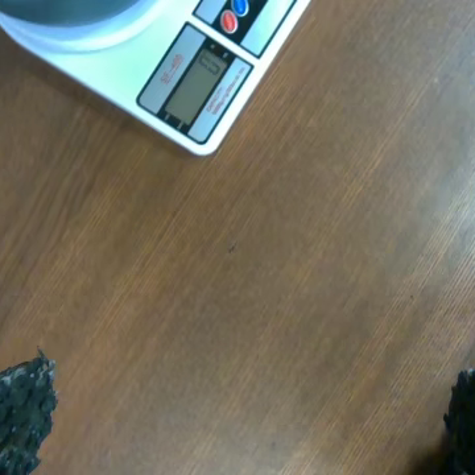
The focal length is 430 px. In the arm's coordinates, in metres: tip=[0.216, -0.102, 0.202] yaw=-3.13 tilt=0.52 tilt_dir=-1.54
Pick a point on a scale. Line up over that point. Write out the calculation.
Scale: pixel (174, 58)
Spot straight below the gripper: (261, 303)
Gap right in the picture ≈ -0.060 m
Gap up in the picture ≈ 0.170 m
Picture right, in the arm's axes = (cos(yaw), sin(yaw)) = (cos(-3.13), sin(-3.13)) = (-1.000, -0.012)
Picture up, in the arm's axes = (-sin(yaw), cos(yaw)) = (0.012, -1.000)
Move = gap right * picture right + gap up * picture up = -0.060 * (-1.000, -0.012) + 0.170 * (0.012, -1.000) = (0.062, -0.169) m
New position = tip + move = (0.216, -0.102) + (0.062, -0.169) = (0.278, -0.271) m
Distance to move = sqrt(0.062^2 + (-0.169)^2) = 0.180 m
Lined up already (within 0.02 m)? 0.180 >= 0.02, so no
